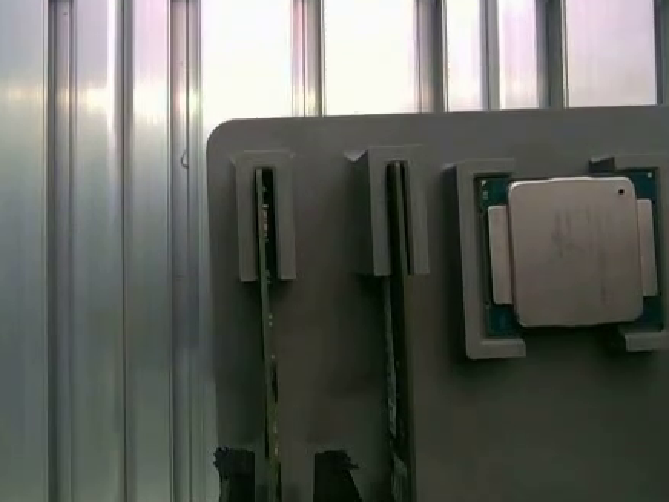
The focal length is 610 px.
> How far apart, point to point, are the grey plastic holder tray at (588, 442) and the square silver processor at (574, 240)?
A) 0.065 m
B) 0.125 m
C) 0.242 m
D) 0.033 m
A
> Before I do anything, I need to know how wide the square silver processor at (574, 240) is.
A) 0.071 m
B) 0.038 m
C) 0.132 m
B
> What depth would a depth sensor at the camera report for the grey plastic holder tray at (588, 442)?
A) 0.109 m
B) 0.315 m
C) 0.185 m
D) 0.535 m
C
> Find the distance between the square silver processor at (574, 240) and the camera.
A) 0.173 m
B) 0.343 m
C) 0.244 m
A
